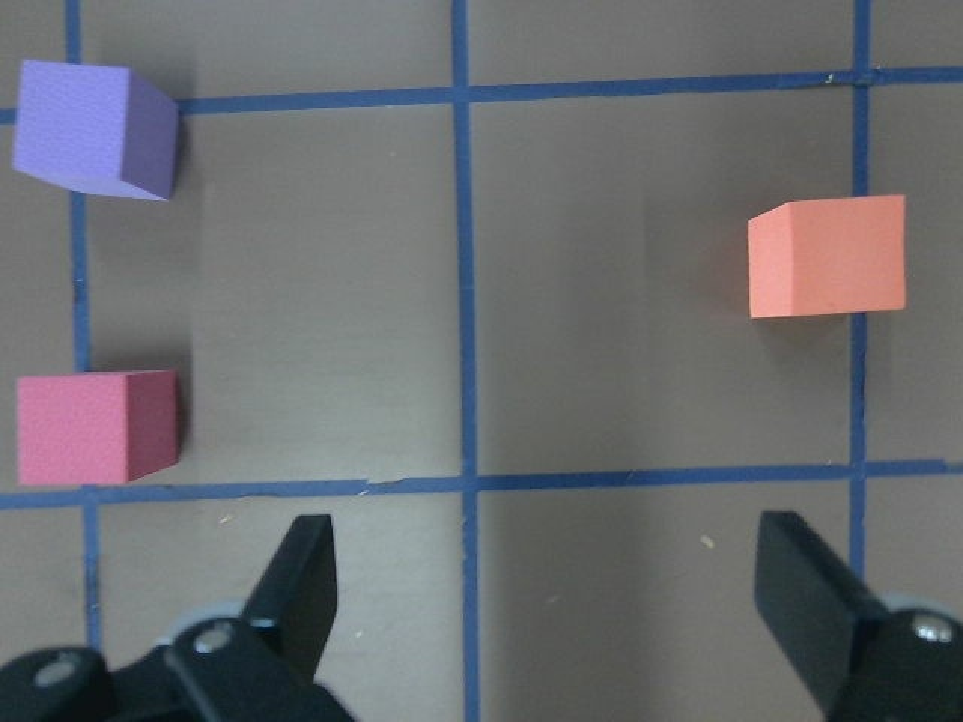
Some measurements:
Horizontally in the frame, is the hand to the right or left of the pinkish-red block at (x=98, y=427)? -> right
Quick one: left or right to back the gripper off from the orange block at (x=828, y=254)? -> left
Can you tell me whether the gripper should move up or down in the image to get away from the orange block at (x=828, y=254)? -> down
